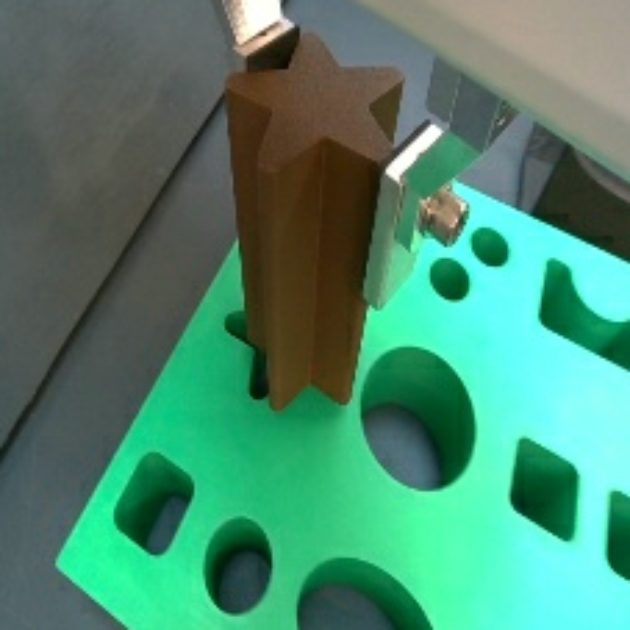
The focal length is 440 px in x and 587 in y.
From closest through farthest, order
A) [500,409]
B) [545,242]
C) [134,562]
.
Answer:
[134,562] → [500,409] → [545,242]

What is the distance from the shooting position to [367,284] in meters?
0.13

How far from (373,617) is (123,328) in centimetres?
18.7

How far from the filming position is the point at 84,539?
0.17m

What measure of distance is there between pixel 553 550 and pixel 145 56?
1.073 feet

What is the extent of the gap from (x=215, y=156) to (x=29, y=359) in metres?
0.17

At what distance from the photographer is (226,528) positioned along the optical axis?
7.09 inches

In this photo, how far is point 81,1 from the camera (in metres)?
0.27

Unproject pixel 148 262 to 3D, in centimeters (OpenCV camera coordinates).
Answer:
(-11.3, -2.7, 28.8)

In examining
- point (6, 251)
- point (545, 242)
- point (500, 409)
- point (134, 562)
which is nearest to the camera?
point (134, 562)

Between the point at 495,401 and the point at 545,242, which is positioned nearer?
the point at 495,401

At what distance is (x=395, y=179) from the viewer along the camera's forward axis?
0.10 m

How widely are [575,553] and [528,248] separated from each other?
0.12m

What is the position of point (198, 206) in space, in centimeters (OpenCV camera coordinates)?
(-8.5, -5.9, 31.2)

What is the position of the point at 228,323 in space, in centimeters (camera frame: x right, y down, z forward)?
(-4.4, 0.3, 22.1)

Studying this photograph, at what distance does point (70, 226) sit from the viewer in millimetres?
255

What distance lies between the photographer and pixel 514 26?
0.209 ft

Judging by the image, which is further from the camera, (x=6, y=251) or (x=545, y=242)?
(x=545, y=242)

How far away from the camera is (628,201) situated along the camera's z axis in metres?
0.26

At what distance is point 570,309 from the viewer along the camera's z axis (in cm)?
24.4

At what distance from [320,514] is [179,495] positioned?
0.08m

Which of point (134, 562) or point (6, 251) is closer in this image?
point (134, 562)

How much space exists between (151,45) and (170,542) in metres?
0.25
